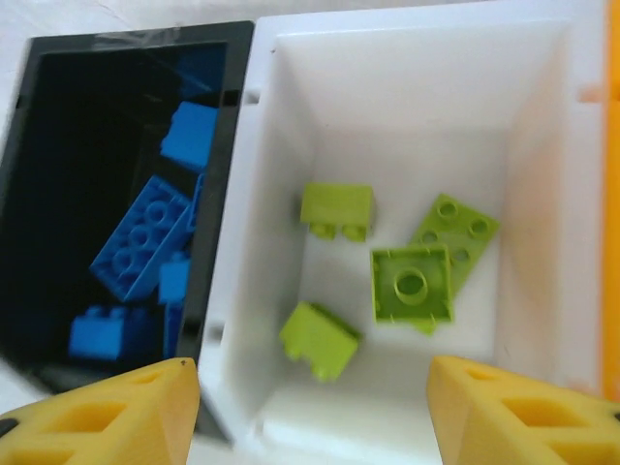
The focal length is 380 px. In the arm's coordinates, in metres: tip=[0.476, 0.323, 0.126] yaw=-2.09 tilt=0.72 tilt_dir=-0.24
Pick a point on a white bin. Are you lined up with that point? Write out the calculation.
White bin: pixel (290, 96)
Where the gripper would land if lowered straight down: (351, 354)
Gap right in the image ≈ -0.019 m
Gap up in the image ≈ 0.110 m
Image right, in the arm's axes = (cos(yaw), sin(yaw)) = (cos(-2.09), sin(-2.09)) = (-0.496, -0.868)
Image up, in the arm's axes = (-sin(yaw), cos(yaw)) = (0.868, -0.496)
Move = gap right * image right + gap up * image up = -0.019 * (-0.496, -0.868) + 0.110 * (0.868, -0.496) = (0.105, -0.038) m
New position = tip + move = (0.476, 0.323) + (0.105, -0.038) = (0.581, 0.285) m
Distance to move = sqrt(0.105^2 + (-0.038)^2) = 0.112 m
Lined up (within 0.02 m)? 0.112 >= 0.02, so no
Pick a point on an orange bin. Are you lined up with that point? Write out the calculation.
Orange bin: pixel (611, 194)
Where the gripper would land if lowered straight down: (351, 354)
Gap right in the image ≈ 0.083 m
Gap up in the image ≈ 0.049 m
Image right, in the arm's axes = (cos(yaw), sin(yaw)) = (cos(-2.09), sin(-2.09)) = (-0.496, -0.868)
Image up, in the arm's axes = (-sin(yaw), cos(yaw)) = (0.868, -0.496)
Move = gap right * image right + gap up * image up = 0.083 * (-0.496, -0.868) + 0.049 * (0.868, -0.496) = (0.001, -0.096) m
New position = tip + move = (0.476, 0.323) + (0.001, -0.096) = (0.477, 0.227) m
Distance to move = sqrt(0.001^2 + (-0.096)^2) = 0.096 m
Lined up (within 0.02 m)? 0.096 >= 0.02, so no
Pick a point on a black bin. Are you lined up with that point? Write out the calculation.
Black bin: pixel (223, 194)
Where the gripper would land if lowered straight down: (351, 354)
Gap right in the image ≈ -0.040 m
Gap up in the image ≈ 0.060 m
Image right, in the arm's axes = (cos(yaw), sin(yaw)) = (cos(-2.09), sin(-2.09)) = (-0.496, -0.868)
Image up, in the arm's axes = (-sin(yaw), cos(yaw)) = (0.868, -0.496)
Move = gap right * image right + gap up * image up = -0.040 * (-0.496, -0.868) + 0.060 * (0.868, -0.496) = (0.072, 0.005) m
New position = tip + move = (0.476, 0.323) + (0.072, 0.005) = (0.548, 0.328) m
Distance to move = sqrt(0.072^2 + 0.005^2) = 0.072 m
Lined up (within 0.02 m)? 0.072 >= 0.02, so no
